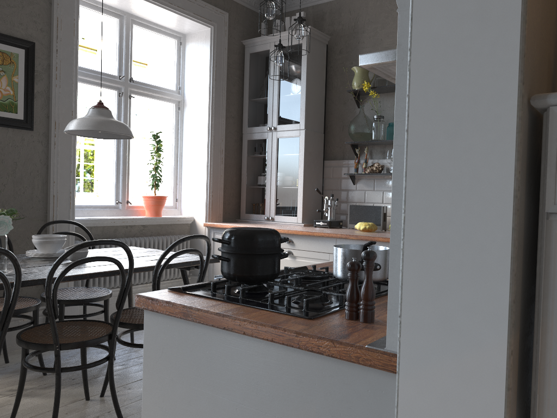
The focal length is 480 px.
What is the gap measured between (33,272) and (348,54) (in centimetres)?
356

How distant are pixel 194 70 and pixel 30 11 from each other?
172cm

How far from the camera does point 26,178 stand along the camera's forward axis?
338 centimetres

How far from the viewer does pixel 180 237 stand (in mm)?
4681

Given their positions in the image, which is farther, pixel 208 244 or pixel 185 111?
pixel 185 111

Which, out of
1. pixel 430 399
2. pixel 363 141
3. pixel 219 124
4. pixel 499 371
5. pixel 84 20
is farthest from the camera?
pixel 84 20

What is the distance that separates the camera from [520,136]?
0.70 m

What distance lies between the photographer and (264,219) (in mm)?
4904

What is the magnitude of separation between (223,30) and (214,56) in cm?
30

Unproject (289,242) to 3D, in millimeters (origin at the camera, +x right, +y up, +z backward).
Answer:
(-83, -286, -4122)

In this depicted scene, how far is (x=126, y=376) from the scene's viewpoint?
2.93m

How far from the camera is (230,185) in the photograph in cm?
505

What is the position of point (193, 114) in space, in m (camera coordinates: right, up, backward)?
(-1.07, 0.95, -4.88)

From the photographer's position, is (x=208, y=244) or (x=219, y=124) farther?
(x=219, y=124)

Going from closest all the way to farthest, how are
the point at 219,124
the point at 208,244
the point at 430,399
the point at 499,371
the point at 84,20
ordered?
the point at 499,371 → the point at 430,399 → the point at 208,244 → the point at 219,124 → the point at 84,20

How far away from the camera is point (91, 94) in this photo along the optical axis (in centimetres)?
795

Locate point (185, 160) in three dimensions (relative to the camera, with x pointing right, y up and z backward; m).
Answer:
(-1.16, 0.49, -4.94)

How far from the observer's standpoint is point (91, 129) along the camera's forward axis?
2.63 metres

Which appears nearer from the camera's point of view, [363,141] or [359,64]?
[359,64]

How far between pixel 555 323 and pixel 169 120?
924 cm

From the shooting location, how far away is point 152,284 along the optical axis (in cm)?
244

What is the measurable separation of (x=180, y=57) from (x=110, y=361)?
11.5ft

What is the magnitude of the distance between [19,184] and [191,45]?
90.8 inches
